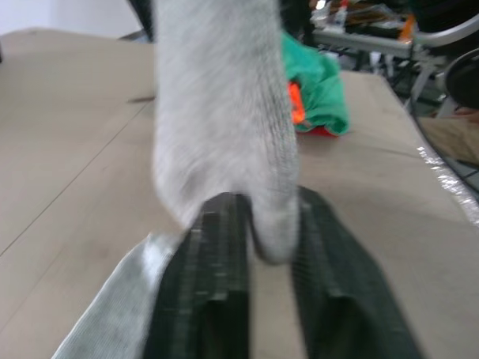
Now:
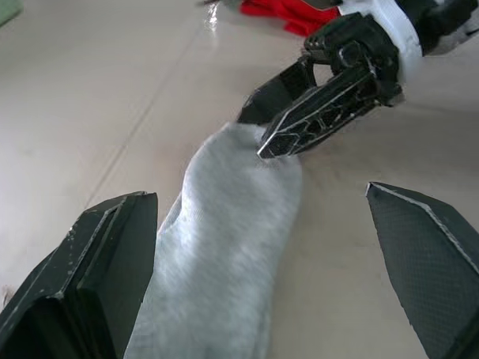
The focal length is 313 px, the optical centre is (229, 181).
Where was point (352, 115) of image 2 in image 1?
hidden
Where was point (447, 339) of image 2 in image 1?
on the gripper
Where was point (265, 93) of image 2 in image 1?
hidden
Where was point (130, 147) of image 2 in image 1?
[26, 239]
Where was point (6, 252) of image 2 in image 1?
out of view
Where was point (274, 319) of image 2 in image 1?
out of view
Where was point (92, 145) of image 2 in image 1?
out of view
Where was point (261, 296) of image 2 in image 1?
out of view
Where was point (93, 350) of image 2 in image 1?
on the gripper
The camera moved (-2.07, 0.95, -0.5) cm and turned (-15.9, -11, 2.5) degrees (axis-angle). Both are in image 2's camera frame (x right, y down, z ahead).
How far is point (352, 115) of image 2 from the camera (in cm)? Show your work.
In image 1: hidden, so can't triangulate
Depth ≈ 18.9 cm
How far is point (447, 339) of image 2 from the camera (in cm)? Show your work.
In image 1: it moves with the camera, so can't triangulate
Depth ≈ 6.3 cm
